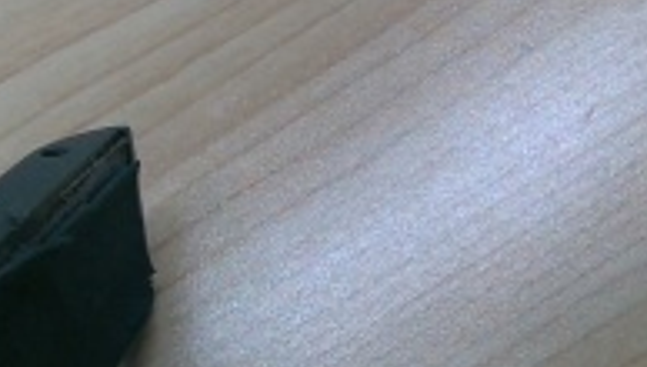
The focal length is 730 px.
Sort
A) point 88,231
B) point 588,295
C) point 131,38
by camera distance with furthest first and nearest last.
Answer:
point 131,38 → point 588,295 → point 88,231

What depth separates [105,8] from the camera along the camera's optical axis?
0.126 metres

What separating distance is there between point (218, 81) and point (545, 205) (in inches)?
2.17

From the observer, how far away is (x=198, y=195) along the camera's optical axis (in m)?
0.111

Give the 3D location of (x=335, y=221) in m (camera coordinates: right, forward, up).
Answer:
(0.002, 0.108, -0.006)

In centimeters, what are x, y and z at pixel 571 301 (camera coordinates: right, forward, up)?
(3.6, 10.1, -1.7)

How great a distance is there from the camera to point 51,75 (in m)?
0.121

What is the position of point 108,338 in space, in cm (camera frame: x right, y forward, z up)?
(-2.4, 8.6, -1.8)

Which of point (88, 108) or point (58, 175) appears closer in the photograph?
point (58, 175)

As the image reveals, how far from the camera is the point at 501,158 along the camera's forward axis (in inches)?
4.33

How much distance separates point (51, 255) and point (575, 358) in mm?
68

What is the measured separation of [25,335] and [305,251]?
45mm

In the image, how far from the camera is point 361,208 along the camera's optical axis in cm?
10.9

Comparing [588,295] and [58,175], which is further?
[588,295]

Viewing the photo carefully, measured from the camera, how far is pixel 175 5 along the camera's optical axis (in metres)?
0.125

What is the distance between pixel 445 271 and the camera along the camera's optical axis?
0.341 ft

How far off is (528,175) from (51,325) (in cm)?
6.9

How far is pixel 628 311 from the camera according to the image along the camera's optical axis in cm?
10.0

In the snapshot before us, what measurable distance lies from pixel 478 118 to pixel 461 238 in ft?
0.066

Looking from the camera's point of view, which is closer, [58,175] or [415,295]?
[58,175]

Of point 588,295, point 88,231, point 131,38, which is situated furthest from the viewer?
point 131,38

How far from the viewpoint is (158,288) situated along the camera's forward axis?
106 millimetres
